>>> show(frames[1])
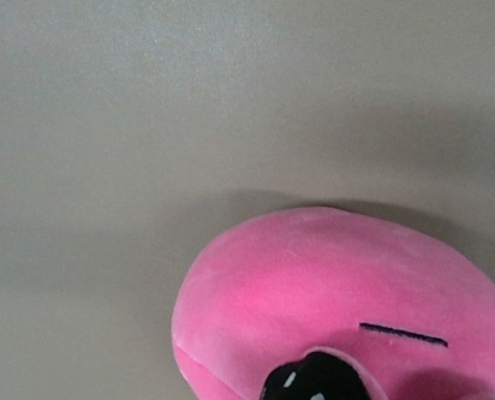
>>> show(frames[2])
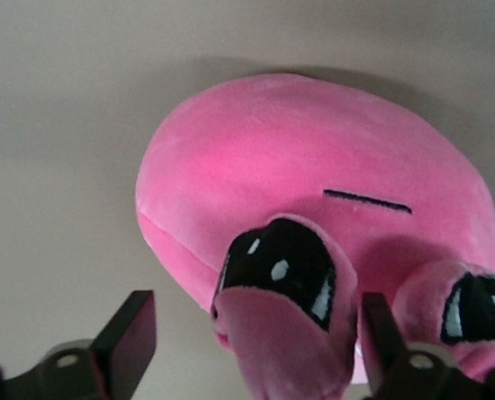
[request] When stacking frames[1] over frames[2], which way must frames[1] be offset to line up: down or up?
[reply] Up
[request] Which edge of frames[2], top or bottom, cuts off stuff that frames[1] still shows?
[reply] Top
